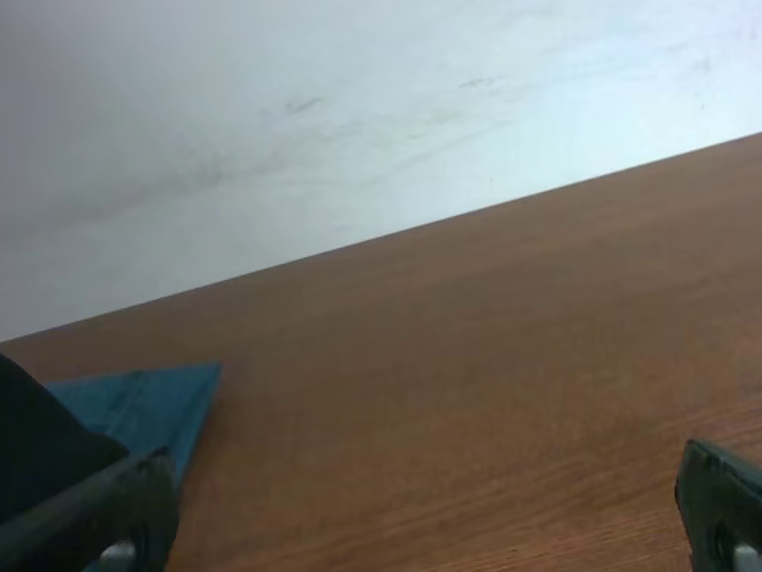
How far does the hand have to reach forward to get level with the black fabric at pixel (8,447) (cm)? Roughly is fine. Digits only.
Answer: 13
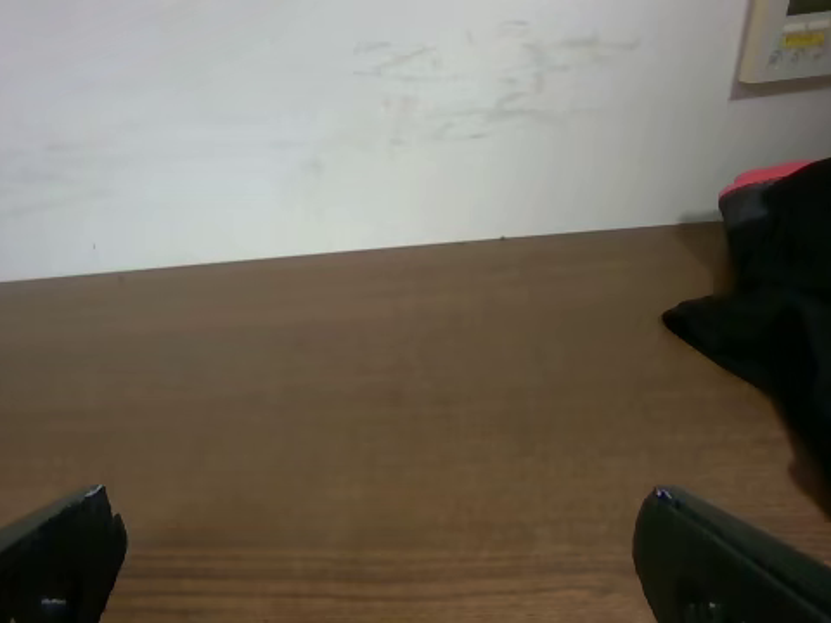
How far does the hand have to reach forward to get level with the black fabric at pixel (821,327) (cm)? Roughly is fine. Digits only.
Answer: 24
